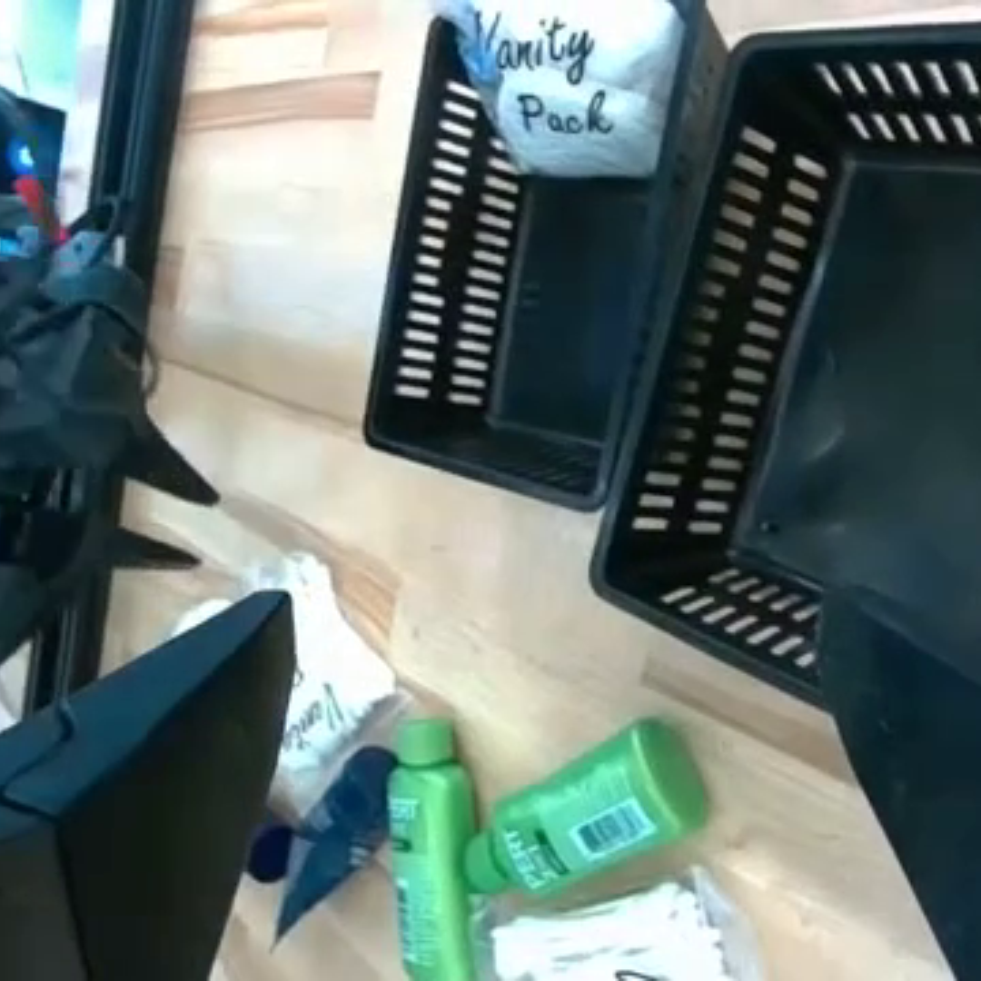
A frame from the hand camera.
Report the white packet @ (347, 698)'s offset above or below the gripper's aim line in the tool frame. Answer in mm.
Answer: 183 millimetres down
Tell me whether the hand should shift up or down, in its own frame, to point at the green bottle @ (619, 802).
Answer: down
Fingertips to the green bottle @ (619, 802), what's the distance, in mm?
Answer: 192 millimetres
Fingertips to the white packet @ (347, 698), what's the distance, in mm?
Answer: 325 millimetres
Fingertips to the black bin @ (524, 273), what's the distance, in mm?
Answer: 256 millimetres
